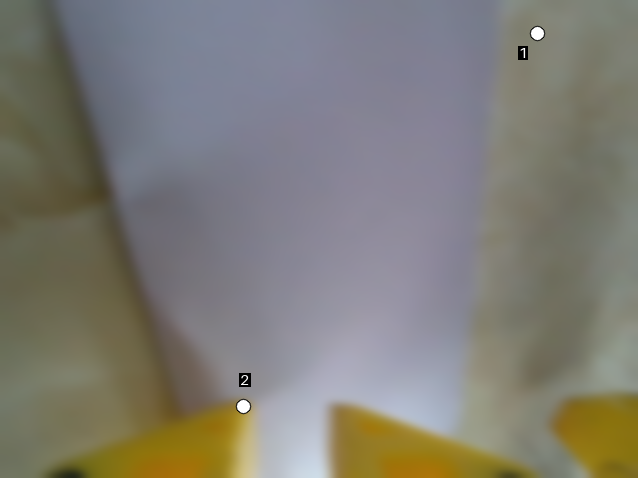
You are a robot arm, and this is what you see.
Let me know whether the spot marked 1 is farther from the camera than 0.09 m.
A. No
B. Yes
B.
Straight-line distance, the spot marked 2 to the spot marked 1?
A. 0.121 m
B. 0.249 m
A.
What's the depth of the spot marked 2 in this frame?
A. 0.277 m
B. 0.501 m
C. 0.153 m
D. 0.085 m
D.
